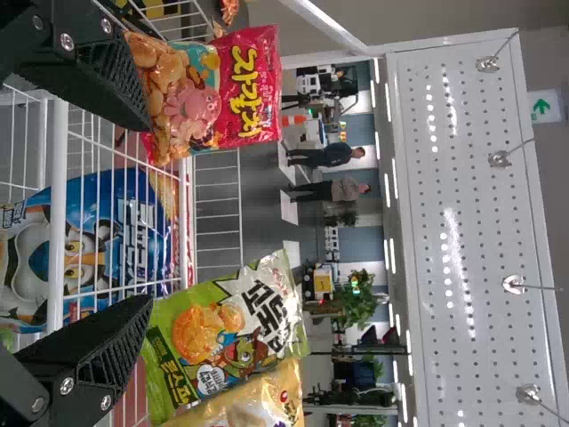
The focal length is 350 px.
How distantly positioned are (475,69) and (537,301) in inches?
13.63

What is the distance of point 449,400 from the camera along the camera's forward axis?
0.487 meters

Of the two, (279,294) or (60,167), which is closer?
(60,167)

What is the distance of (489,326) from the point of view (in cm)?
48.7

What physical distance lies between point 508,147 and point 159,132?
0.495 metres

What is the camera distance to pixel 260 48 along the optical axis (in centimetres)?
50.7

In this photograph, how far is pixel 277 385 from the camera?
480mm

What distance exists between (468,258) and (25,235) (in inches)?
25.09

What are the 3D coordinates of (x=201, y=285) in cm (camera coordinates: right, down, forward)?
(-12.2, 10.4, 49.2)

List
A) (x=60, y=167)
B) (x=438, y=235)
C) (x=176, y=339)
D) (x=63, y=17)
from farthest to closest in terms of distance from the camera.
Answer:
(x=438, y=235) > (x=176, y=339) > (x=60, y=167) > (x=63, y=17)

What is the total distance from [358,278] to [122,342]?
728.6cm

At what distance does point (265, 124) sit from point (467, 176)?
12.34 inches

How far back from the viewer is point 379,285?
7159 millimetres

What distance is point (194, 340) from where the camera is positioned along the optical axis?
0.440m

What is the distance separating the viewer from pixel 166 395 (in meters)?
0.439

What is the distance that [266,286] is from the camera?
514mm

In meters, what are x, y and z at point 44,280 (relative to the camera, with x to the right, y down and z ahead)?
(-0.339, 0.096, 0.481)

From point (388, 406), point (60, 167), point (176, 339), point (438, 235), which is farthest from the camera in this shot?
point (388, 406)

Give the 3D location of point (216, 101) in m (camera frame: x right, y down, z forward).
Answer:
(-0.100, -0.154, 0.489)

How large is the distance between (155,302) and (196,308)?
0.053 meters

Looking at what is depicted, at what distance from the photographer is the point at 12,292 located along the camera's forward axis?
475 mm

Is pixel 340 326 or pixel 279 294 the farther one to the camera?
pixel 340 326
